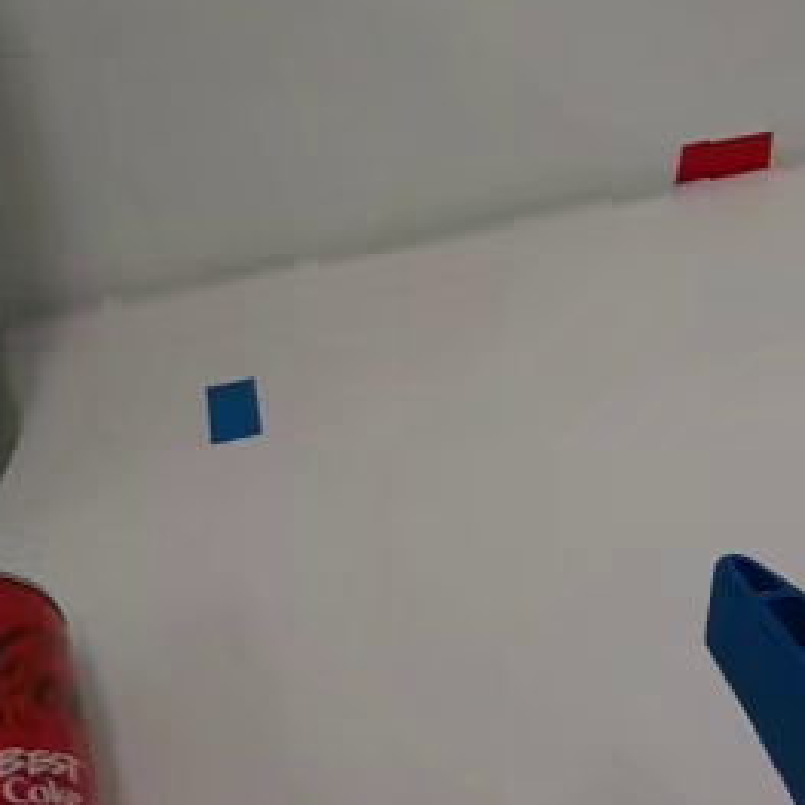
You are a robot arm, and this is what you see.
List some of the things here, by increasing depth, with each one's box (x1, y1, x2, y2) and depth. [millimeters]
- blue tape square: [205, 376, 263, 444]; 452 mm
- red tape piece: [673, 132, 774, 184]; 553 mm

